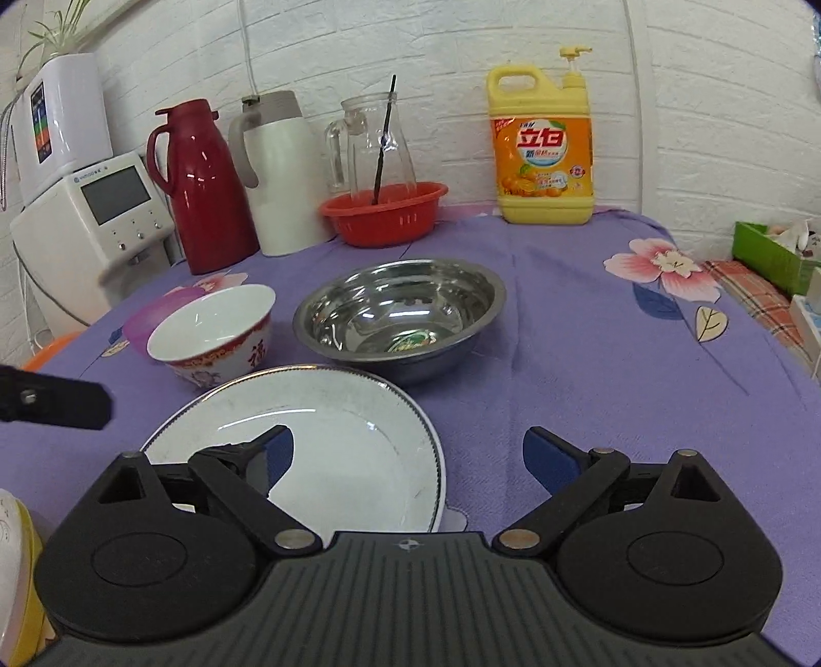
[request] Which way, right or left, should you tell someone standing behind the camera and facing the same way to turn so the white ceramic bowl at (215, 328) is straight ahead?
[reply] Left.
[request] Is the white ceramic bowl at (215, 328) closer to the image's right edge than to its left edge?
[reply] No.
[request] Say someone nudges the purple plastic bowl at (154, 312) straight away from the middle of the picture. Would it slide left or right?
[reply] Left.
